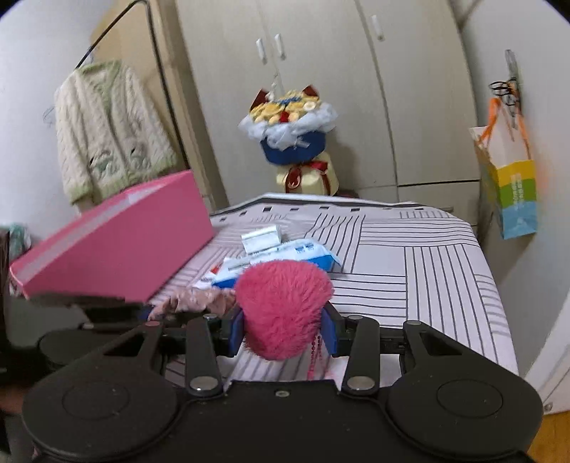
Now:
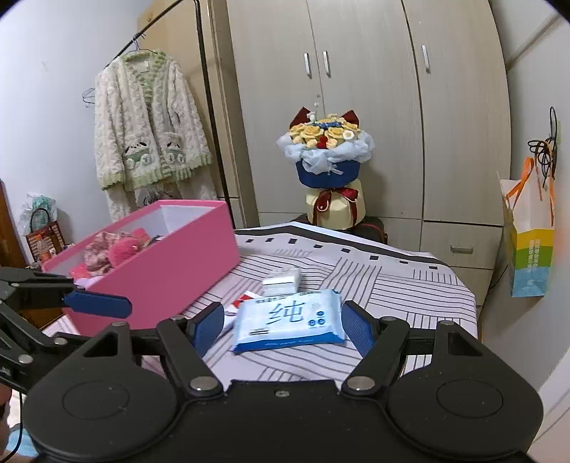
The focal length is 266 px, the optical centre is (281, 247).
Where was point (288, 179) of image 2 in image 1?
[255, 166]
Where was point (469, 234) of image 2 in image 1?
[446, 192]
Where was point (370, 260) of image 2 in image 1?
[351, 212]
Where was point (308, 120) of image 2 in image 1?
[268, 100]
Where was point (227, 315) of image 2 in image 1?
[206, 282]
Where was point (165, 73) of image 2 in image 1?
[121, 81]
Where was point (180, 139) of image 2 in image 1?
[143, 144]
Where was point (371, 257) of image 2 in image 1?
[352, 210]
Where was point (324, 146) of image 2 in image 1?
[287, 120]
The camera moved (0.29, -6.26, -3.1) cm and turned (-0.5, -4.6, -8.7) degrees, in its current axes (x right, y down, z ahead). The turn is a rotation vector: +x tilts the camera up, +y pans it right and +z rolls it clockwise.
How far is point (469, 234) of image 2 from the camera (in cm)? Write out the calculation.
In image 1: (446, 192)
Lens distortion: too large to triangulate
Depth by eye ≈ 83.2 cm
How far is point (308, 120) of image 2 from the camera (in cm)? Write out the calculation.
In image 1: (268, 100)
Lens distortion: too large to triangulate
Depth by eye ≈ 78.2 cm
